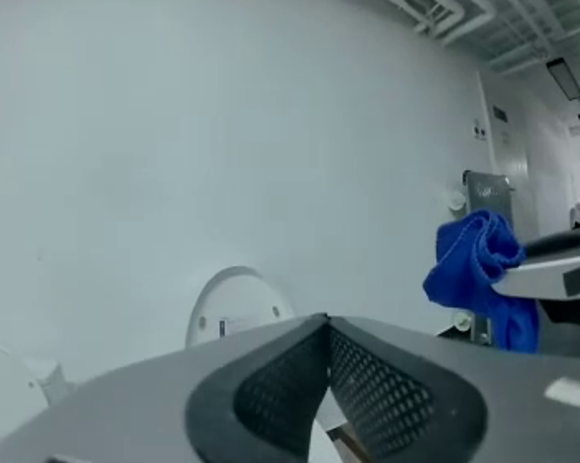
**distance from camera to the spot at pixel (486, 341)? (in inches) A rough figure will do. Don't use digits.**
Forty-nine inches

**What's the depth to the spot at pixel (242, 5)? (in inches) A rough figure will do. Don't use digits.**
Thirty-seven inches

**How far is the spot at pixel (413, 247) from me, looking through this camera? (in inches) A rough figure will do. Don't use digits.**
Fifty-two inches

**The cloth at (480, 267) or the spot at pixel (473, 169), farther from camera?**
The spot at pixel (473, 169)

